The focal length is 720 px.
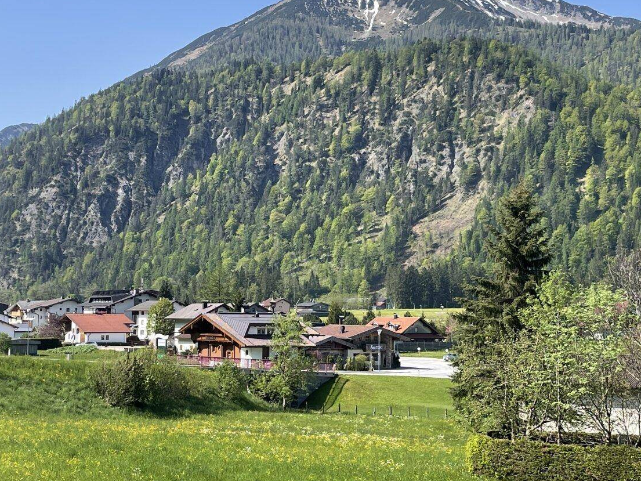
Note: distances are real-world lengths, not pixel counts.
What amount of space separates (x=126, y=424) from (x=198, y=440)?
8111mm

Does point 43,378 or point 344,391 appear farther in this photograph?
point 344,391

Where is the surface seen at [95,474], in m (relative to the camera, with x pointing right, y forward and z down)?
(-6.49, 20.48, 6.75)

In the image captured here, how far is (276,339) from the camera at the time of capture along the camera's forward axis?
209ft

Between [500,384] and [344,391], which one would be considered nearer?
[500,384]

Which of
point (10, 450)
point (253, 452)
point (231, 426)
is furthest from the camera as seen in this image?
point (231, 426)

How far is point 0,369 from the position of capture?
139 ft

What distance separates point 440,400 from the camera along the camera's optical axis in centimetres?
6830

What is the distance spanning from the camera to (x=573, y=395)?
28.4 meters

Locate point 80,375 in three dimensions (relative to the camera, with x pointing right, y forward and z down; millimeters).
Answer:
(-15753, 46456, 8833)

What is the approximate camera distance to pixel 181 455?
25.1m

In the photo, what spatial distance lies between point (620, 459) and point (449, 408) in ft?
137

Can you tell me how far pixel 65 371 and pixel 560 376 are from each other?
3133 centimetres

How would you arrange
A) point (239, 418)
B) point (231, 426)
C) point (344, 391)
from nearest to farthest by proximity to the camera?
point (231, 426), point (239, 418), point (344, 391)

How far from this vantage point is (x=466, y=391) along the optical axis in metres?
43.7

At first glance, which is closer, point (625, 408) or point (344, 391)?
point (625, 408)

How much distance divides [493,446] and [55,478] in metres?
14.4

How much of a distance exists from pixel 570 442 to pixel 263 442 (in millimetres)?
12484

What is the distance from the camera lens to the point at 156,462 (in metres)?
23.4

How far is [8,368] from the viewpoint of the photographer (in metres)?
43.2

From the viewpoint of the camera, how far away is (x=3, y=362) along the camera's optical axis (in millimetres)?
44469

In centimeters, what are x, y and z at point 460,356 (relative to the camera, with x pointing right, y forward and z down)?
(832, 4344, 693)

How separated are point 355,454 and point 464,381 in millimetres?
15007
